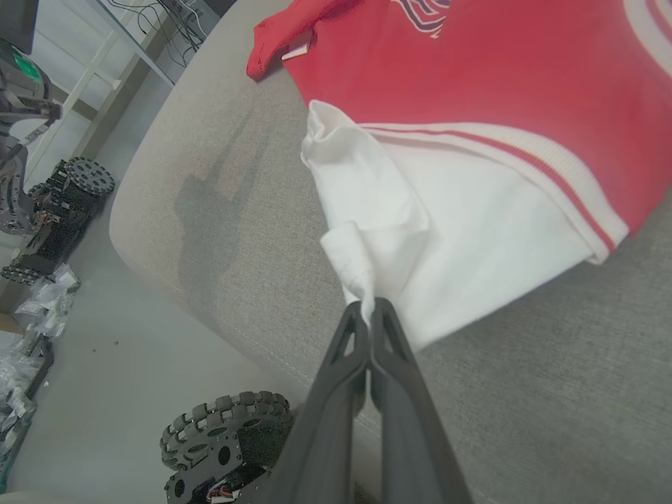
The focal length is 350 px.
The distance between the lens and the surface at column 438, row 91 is 0.182 m.
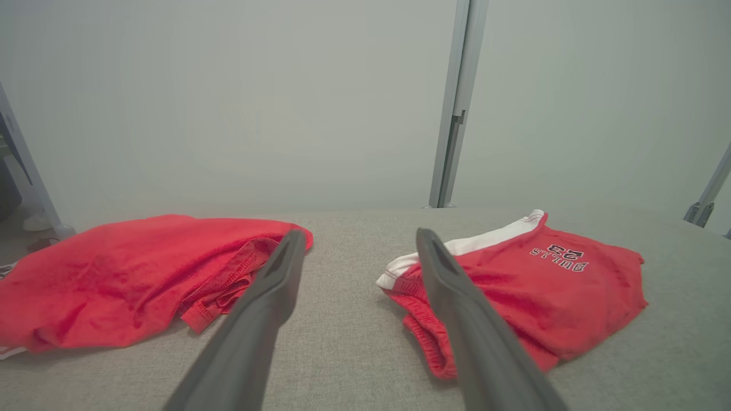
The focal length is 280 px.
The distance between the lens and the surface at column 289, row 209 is 0.740 m.
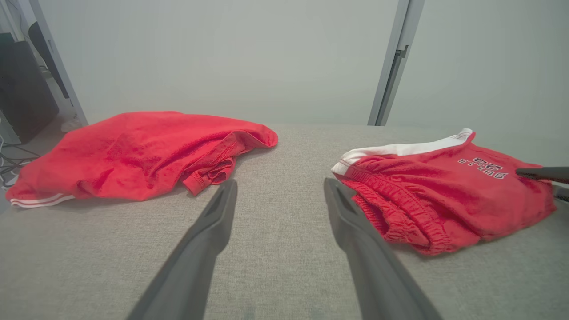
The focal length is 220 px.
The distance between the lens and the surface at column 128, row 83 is 0.651 m.
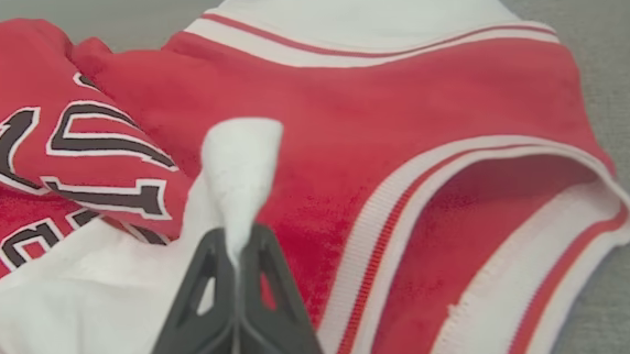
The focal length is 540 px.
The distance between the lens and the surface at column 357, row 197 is 0.162 m.
